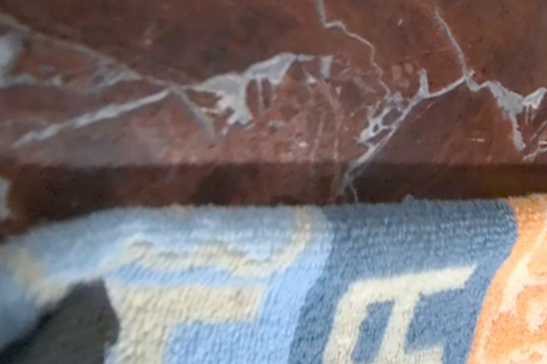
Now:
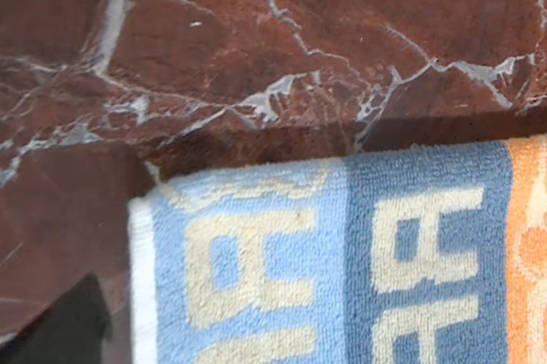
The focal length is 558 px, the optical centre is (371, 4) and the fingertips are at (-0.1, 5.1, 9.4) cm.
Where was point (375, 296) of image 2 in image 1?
out of view
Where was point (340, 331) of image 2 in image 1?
out of view
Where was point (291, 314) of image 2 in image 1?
out of view
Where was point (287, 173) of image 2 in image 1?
[244, 237]
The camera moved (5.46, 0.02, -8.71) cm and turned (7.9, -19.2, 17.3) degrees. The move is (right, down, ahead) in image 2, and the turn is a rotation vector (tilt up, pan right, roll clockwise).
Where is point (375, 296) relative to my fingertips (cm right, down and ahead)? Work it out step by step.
Match in image 1: out of view, so can't triangulate
Depth by eye ≈ 19.5 cm
Right of the camera ≈ 0.1 cm
Down from the camera ≈ 9.6 cm
Offset = (right, down, depth) − fingertips = (0.1, 9.6, 19.5) − (-0.1, 5.1, 9.4) = (0.2, 4.5, 10.1) cm
If I closed now, would that point be between the fingertips? no
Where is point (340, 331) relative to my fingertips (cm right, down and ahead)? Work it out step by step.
Match in image 1: out of view, so can't triangulate
Depth by eye ≈ 19.1 cm
Right of the camera ≈ -1.1 cm
Down from the camera ≈ 10.5 cm
Offset = (right, down, depth) − fingertips = (-1.1, 10.5, 19.1) − (-0.1, 5.1, 9.4) = (-1.0, 5.4, 9.7) cm
If I closed now, would that point be between the fingertips? no
